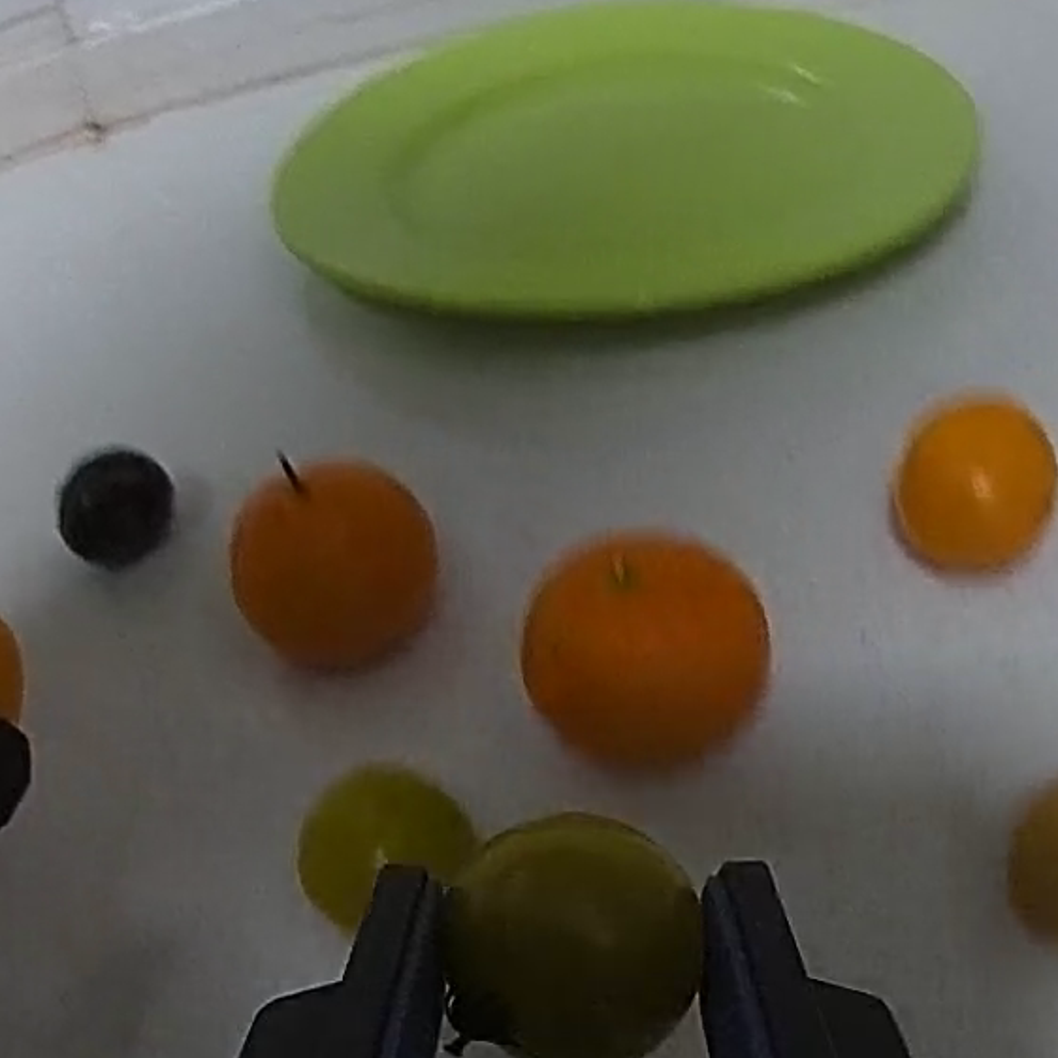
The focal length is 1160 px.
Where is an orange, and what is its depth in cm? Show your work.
Position in the image: (642, 637)
Edges: (522, 650), (769, 650)
Size in pixels = 769 - 522 = 247 px
True size ≈ 4.0 cm
Distance = focal length * true size / size in pixels = 1160 * 4.0 / 247 = 18.8 cm
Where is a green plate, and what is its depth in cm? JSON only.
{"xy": [601, 160], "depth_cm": 34.8}
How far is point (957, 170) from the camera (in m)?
0.29
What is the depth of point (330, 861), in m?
0.17
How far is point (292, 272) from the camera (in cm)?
33.9
